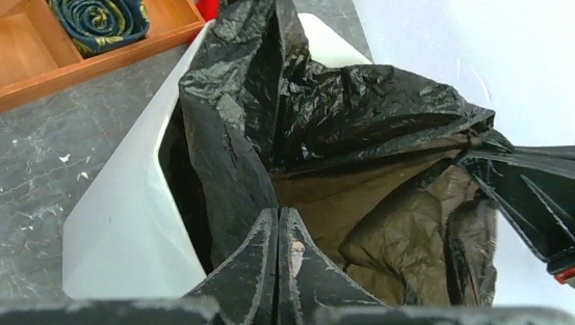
> distance camera the bin wall at (122, 224)
a: 0.59 m b: 0.38 m c: 0.24 m
c
> Is the surface at (445, 80) nearer the camera than the surface at (33, 173) is?
a: No b: Yes
a
> Is the camera closer to the surface at (409, 31) than to the surface at (20, 232)?
a: No b: Yes
a
> Find the distance between the surface at (185, 15) and the camera.
a: 0.56 m b: 0.87 m c: 0.36 m d: 1.35 m
a
> Which is nearer to us in this shot, the surface at (172, 57) or the surface at (41, 232)?
a: the surface at (41, 232) b: the surface at (172, 57)
a
> What is the distance between the surface at (185, 15) and the bin wall at (122, 224), measured point to point?
a: 0.38 m b: 0.64 m
a
